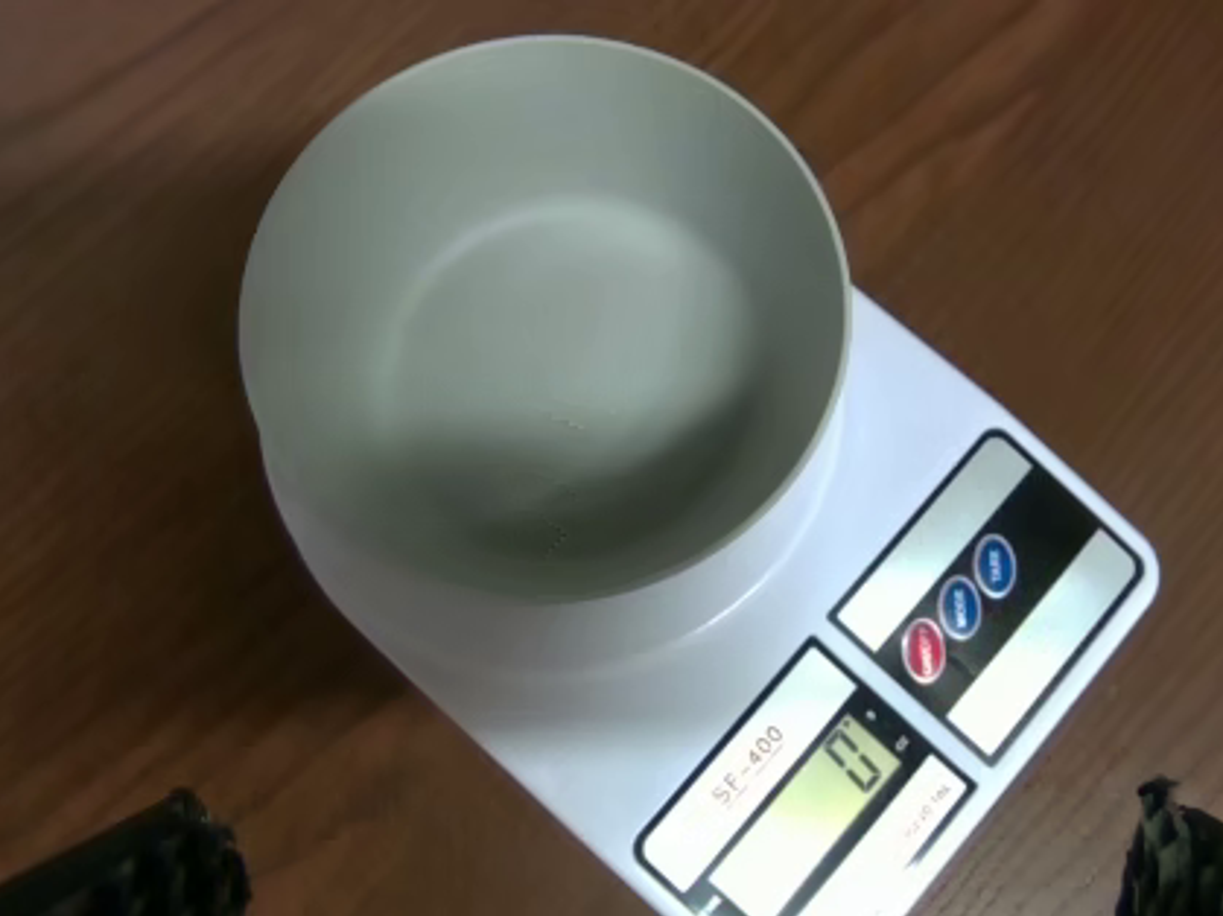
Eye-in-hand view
Judging by the image, how wide do you think the pale display is?
0.017m.

how long is the pale display actually, not in the image
1) 0.087m
2) 0.052m
2) 0.052m

How far away from the viewer does the white digital scale sit?
1) 0.231m
2) 0.162m
1) 0.231m

